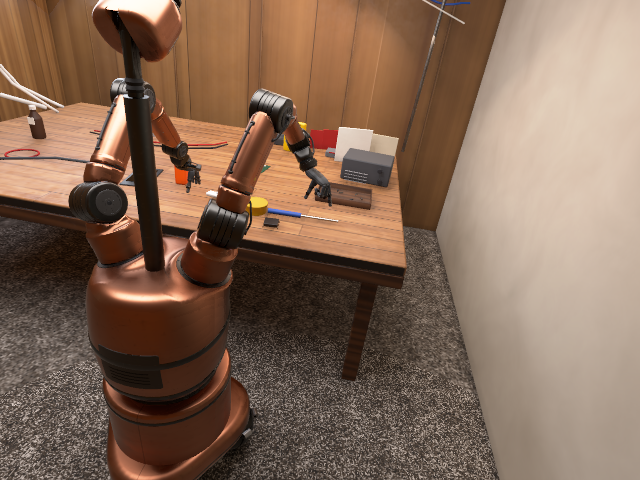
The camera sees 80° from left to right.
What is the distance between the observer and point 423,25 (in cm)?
273.8

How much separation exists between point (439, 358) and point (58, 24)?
12.421 feet

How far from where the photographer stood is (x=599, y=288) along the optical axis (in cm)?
116.5

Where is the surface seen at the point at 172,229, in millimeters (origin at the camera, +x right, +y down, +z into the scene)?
(-596, -42, 1551)

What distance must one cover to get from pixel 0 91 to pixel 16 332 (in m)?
1.933

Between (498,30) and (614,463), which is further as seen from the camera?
(498,30)

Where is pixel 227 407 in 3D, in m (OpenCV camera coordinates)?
(-0.320, 0.579, 1.327)

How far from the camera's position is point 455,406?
185.3 centimetres

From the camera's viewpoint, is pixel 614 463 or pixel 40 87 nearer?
pixel 614 463

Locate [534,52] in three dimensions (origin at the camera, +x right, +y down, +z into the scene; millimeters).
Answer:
(1098, -960, 1966)

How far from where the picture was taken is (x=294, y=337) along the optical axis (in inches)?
83.66

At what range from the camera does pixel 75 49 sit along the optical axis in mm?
3172

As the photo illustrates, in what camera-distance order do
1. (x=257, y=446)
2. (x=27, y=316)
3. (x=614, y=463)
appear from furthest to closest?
(x=27, y=316), (x=257, y=446), (x=614, y=463)

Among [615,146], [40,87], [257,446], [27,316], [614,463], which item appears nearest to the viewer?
[614,463]

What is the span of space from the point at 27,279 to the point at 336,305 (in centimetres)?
185.2

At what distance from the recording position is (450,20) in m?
2.679

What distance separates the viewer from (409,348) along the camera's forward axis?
215.7cm

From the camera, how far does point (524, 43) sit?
2125mm

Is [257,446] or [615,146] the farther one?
[257,446]

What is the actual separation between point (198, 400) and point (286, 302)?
1.229 m

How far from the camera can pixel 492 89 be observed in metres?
2.550

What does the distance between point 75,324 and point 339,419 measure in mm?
1450

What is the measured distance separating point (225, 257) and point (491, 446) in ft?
4.840
